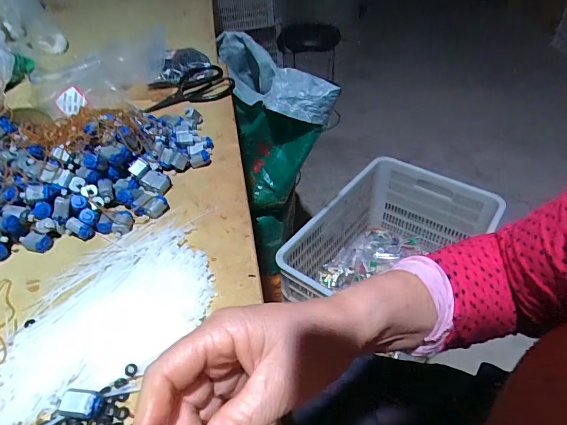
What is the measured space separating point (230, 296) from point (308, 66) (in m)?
1.999

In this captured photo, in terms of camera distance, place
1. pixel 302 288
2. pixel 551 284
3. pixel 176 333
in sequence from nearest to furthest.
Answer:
1. pixel 551 284
2. pixel 176 333
3. pixel 302 288

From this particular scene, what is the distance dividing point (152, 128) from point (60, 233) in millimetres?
196

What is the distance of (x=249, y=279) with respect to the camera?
391 mm

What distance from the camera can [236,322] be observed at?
20.6cm

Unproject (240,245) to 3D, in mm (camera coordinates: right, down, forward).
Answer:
(-48, 37, 429)

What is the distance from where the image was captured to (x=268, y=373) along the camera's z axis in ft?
0.652

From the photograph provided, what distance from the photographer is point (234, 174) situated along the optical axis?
1.712 ft

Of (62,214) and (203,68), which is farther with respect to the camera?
(203,68)

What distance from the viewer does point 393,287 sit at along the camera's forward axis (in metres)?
0.270

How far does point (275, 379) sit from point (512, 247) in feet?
0.780

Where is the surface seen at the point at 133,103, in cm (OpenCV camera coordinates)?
(-27.5, -20.0, 70.0)

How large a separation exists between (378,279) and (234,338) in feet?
0.396

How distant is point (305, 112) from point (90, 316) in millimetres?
554

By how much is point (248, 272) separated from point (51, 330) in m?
0.191

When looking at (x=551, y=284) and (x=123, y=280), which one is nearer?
(x=551, y=284)

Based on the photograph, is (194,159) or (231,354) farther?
(194,159)

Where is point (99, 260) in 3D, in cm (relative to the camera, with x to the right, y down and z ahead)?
(-20.2, 5.3, 41.9)

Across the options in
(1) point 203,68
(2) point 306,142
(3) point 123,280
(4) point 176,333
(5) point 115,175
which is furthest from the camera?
(2) point 306,142

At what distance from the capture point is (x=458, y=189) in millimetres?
1184

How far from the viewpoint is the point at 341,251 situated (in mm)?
1304

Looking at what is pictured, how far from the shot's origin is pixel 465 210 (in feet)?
3.972

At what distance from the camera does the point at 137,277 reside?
0.395 metres
